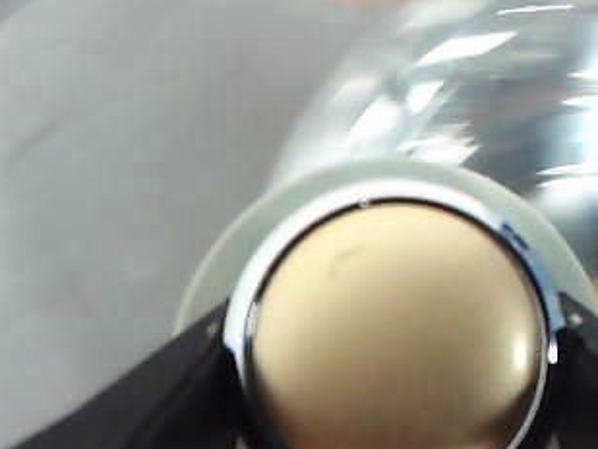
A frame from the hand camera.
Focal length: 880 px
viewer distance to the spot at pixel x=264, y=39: 39 centimeters
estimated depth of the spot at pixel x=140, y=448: 9 centimeters
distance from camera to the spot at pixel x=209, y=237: 41 centimeters
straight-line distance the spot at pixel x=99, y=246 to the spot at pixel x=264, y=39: 12 centimeters
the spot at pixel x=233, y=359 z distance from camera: 12 centimeters
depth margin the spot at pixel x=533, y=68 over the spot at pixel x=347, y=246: 9 centimeters
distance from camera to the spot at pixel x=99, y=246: 42 centimeters
